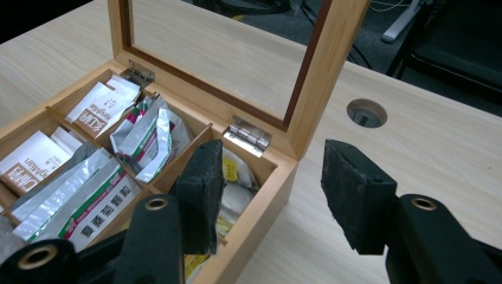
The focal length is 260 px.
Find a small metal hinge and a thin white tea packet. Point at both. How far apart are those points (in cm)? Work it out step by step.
Small metal hinge: pixel (244, 134), depth ≈ 21.4 cm
Thin white tea packet: pixel (37, 157), depth ≈ 22.8 cm
Offset across the image ≈ 18.6 cm
Depth offset = 22.8 - 21.4 = 1.4 cm
Straight-line distance = √(offset across the image² + depth offset²) = √(18.6² + 1.4²) = 18.7 cm
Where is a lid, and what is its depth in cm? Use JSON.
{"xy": [258, 78], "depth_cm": 21.6}
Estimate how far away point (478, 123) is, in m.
0.314
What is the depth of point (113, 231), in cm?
17.5
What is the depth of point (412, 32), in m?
0.789
